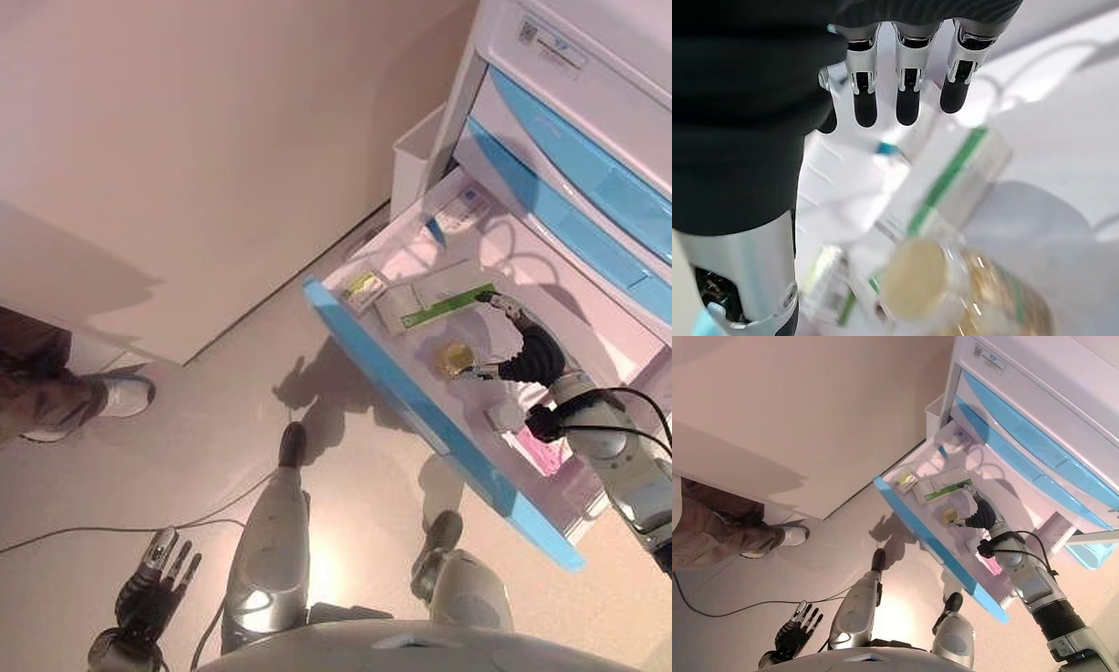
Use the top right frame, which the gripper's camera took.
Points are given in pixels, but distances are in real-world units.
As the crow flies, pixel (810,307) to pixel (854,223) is ninety-four millimetres.
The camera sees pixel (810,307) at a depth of two hundred fifty-five millimetres.
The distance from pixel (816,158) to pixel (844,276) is one hundred twenty-nine millimetres.
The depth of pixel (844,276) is two hundred sixty-one millimetres.
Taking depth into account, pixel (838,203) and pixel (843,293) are ninety-eight millimetres apart.
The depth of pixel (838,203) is three hundred fourteen millimetres.
